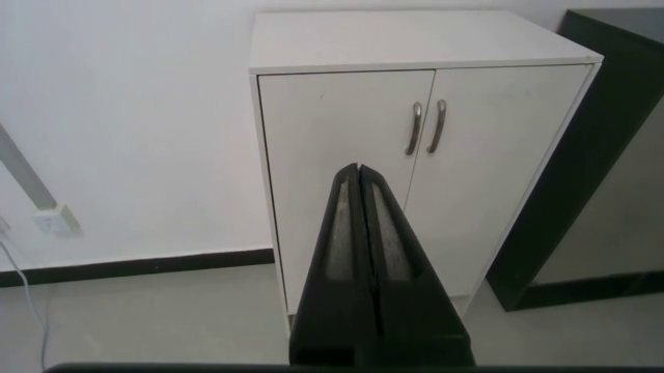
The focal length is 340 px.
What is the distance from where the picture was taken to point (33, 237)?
92.8 cm

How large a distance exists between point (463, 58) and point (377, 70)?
13.2 centimetres

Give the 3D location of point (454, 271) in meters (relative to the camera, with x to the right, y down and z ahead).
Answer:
(0.316, 0.208, 0.869)

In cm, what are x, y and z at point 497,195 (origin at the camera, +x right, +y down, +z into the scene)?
(33.9, 0.9, 69.3)

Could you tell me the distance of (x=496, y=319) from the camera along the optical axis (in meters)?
1.02

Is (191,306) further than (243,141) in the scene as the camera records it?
Yes

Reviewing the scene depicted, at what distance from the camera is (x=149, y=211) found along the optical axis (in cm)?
92.5

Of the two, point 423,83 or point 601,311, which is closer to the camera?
point 423,83

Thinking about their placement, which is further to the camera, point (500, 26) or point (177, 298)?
point (177, 298)

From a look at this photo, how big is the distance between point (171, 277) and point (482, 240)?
0.92 metres

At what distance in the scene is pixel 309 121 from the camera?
0.51 metres

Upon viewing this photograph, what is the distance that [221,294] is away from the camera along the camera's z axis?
1.04 metres

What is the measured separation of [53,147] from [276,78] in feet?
2.09

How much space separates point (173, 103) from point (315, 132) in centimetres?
39.6

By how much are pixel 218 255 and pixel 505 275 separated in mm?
883

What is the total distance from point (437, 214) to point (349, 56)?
0.38m

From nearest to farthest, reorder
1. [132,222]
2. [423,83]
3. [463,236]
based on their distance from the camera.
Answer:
[423,83], [463,236], [132,222]

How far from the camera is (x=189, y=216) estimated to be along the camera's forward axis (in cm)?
95.7

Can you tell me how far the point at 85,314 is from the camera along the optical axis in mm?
981

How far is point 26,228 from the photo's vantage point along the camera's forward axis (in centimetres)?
90.3

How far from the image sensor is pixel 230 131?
2.616ft

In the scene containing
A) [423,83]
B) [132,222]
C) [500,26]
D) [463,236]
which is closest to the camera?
[423,83]

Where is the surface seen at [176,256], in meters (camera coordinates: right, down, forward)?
(-0.483, 0.204, 1.052)
